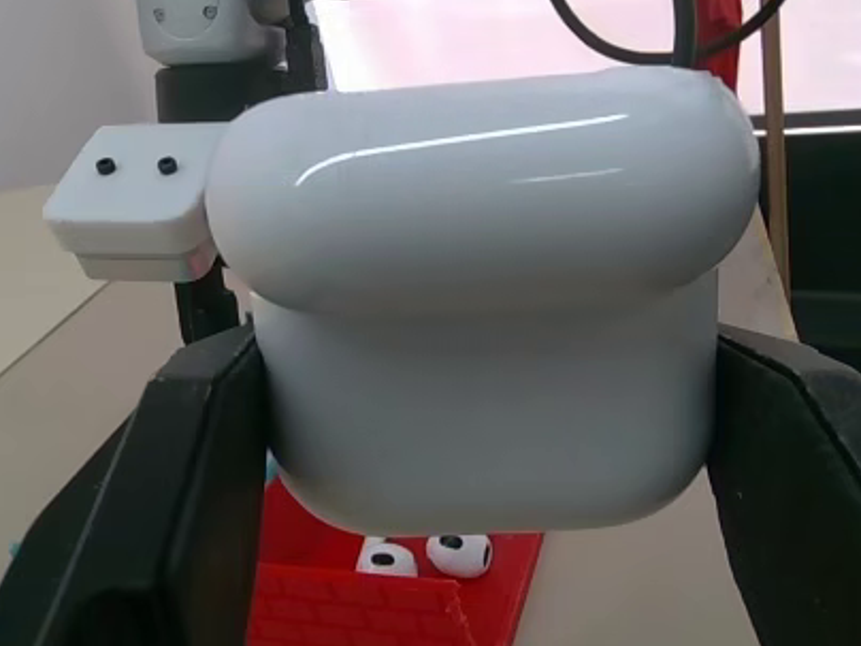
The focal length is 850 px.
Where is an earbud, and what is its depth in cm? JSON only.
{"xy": [459, 555], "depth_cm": 23.4}
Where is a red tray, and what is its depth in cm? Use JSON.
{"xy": [440, 630], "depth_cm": 20.4}
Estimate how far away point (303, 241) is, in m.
0.076
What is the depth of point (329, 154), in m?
0.075
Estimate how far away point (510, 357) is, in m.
0.087
